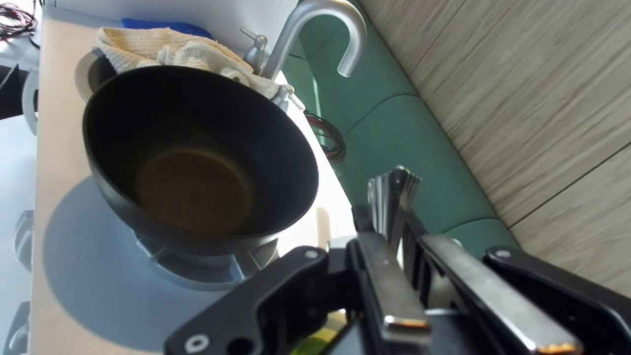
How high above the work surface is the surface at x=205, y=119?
53 millimetres

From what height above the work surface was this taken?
273 millimetres

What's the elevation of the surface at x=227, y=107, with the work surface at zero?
66 millimetres

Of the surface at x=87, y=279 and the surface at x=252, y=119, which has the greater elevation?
the surface at x=252, y=119

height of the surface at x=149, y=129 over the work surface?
50 millimetres

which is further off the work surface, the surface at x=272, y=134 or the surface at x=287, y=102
the surface at x=272, y=134

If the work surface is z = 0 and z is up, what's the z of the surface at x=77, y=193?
0 millimetres

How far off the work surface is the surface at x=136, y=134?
51 millimetres

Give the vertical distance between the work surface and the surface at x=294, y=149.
70 millimetres

